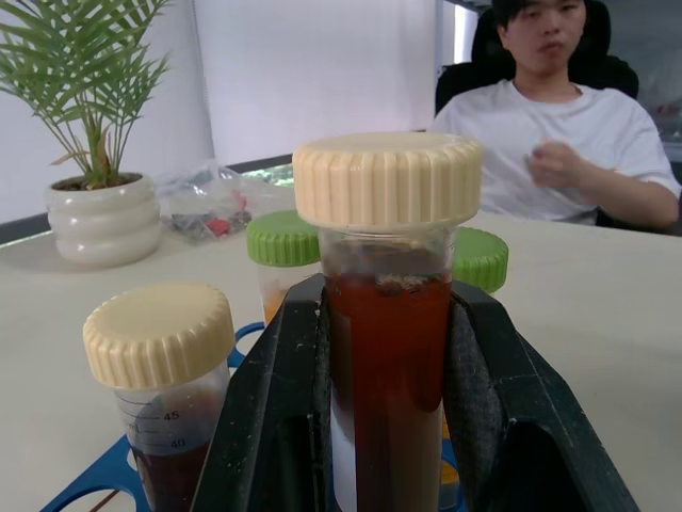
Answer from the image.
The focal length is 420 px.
(1) distance the surface at (x=83, y=232) and the surface at (x=565, y=46)
Tell me briefly.
Solution: Straight line: 35.1 inches.
(2) Where in the image do you see a brown tube, and how far from the camera (in inches)? If it isn't there, say "None".
Solution: (x=389, y=353), 2.9 inches
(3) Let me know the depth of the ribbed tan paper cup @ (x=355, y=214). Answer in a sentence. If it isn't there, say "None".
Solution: None
